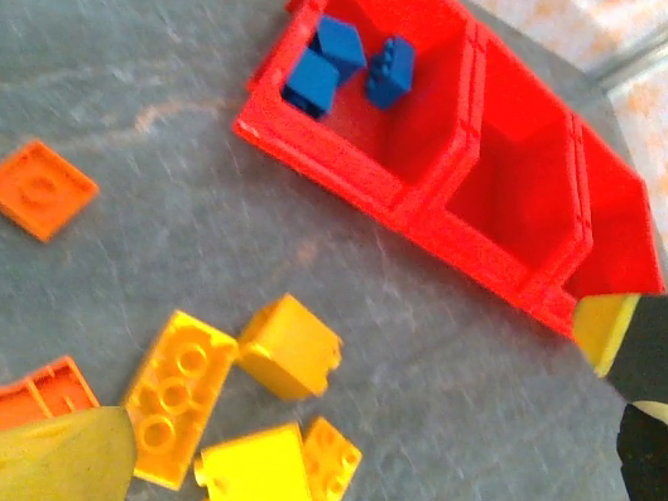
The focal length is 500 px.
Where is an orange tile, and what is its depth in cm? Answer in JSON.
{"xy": [38, 188], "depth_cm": 21.1}
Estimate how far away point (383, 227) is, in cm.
34.6
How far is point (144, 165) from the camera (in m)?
0.254
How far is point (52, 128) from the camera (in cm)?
23.2
